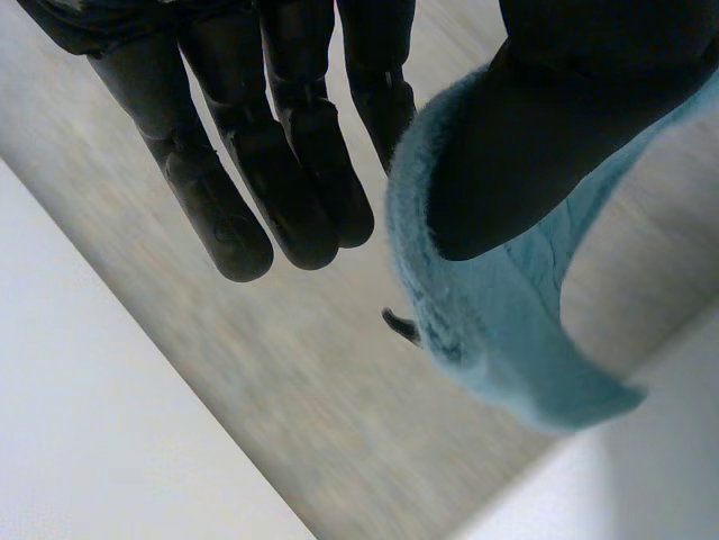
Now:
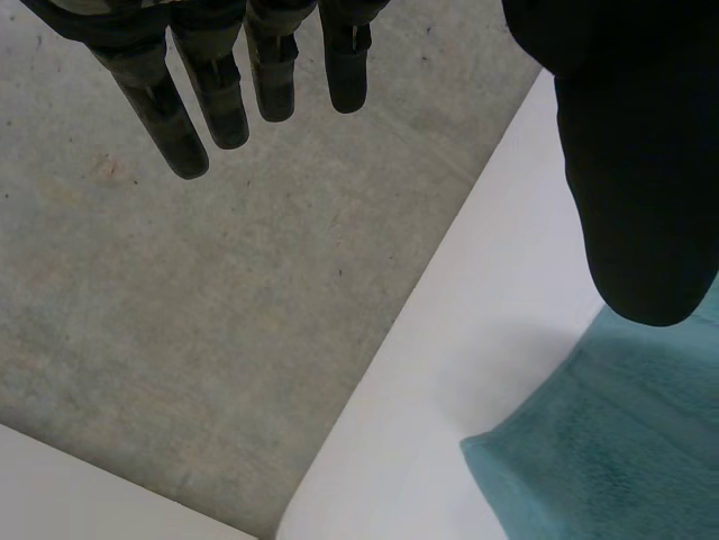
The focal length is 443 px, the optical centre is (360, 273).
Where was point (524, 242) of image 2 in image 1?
out of view
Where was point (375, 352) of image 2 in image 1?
[549, 450]
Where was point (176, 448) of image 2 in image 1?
[322, 473]
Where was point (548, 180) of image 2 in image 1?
out of view
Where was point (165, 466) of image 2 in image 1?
[307, 487]
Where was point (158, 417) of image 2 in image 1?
[316, 437]
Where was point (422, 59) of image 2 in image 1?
[686, 153]
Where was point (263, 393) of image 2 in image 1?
[419, 450]
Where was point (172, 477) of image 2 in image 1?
[309, 500]
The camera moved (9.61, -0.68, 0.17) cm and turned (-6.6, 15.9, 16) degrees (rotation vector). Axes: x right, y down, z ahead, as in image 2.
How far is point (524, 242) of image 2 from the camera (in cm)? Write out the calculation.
Match in image 1: out of view, so can't triangulate
Depth ≈ 40.2 cm
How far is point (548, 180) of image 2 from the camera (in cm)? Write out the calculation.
Match in image 1: out of view, so can't triangulate
Depth ≈ 43.1 cm
